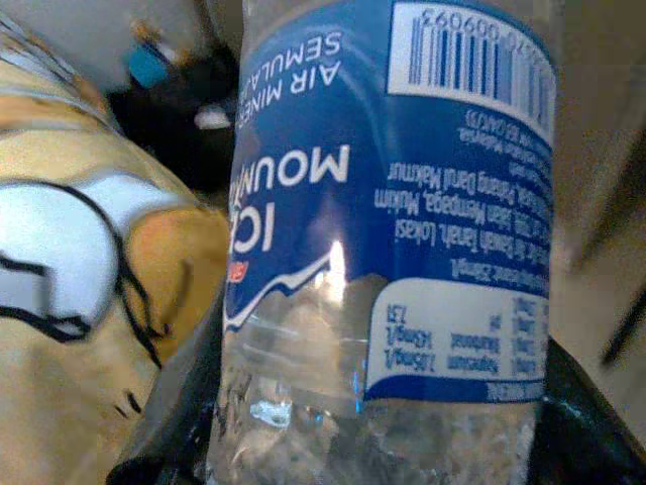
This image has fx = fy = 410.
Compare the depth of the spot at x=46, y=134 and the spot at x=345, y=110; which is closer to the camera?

spot at x=345, y=110

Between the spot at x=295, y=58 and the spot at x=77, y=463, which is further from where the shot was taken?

spot at x=77, y=463

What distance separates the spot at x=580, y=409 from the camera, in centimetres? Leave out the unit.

6.3

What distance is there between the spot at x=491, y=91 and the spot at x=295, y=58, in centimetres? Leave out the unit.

3.0

